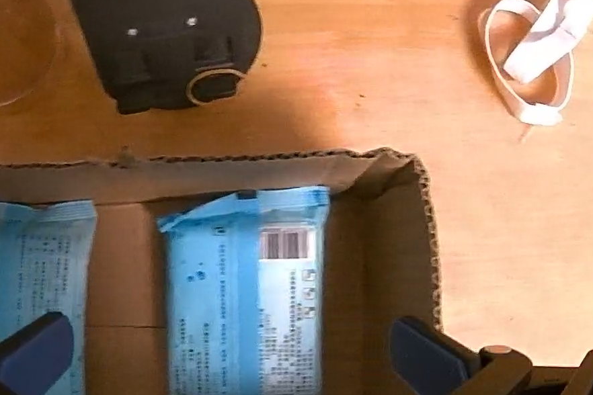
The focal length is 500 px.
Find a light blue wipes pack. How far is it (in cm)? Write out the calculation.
Position in the image: (245, 256)
Edge pixels: (168, 320), (321, 320)
Span in the image = 321 - 168 = 153 px
Real span ≈ 7.0 cm
Depth = focal length · real span / span in the image = 500 · 7.0 / 153 = 22.9 cm
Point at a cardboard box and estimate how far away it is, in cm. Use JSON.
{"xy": [379, 228], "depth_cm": 22.0}
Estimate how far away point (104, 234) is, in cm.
24.9
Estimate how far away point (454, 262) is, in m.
0.244
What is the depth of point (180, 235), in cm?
22.7
